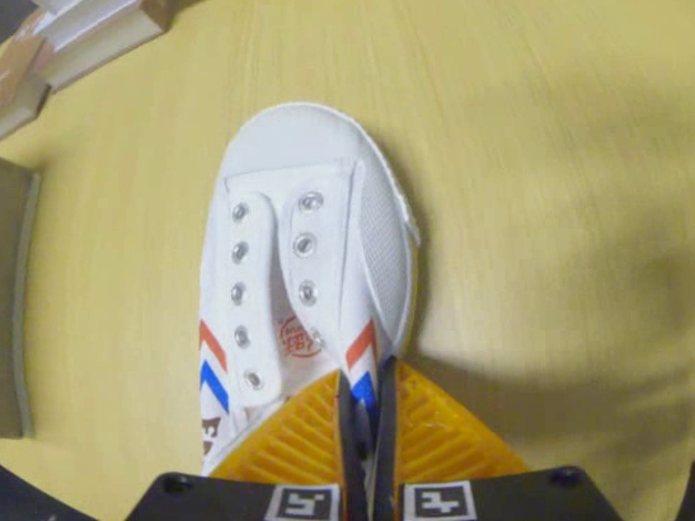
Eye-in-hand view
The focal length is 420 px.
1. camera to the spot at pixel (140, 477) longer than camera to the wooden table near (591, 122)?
yes
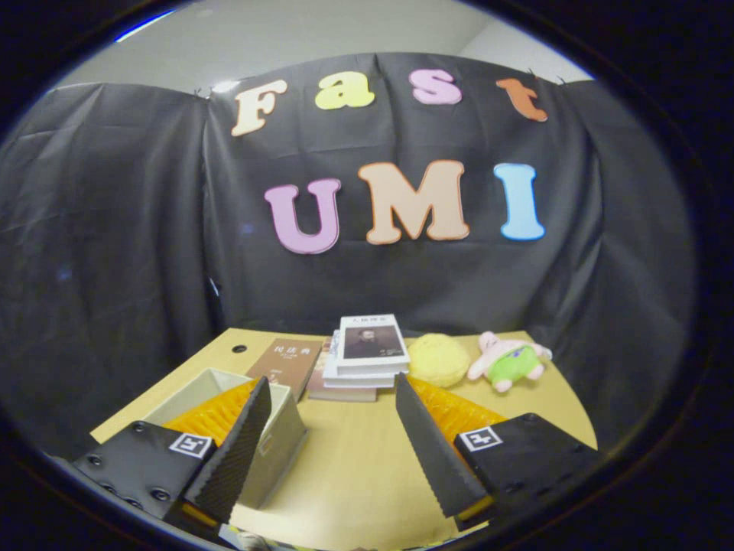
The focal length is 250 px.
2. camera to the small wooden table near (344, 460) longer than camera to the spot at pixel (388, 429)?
no
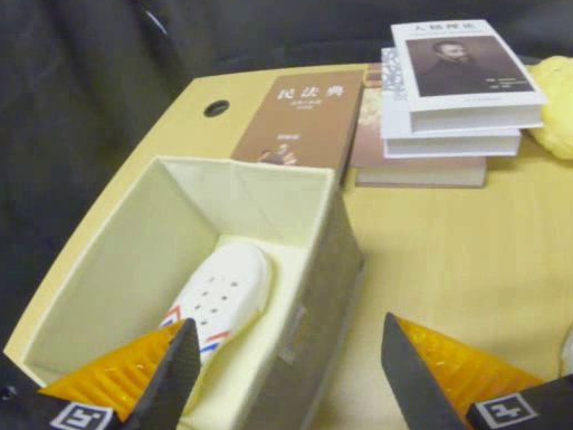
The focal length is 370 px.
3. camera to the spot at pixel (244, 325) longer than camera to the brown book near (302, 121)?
no
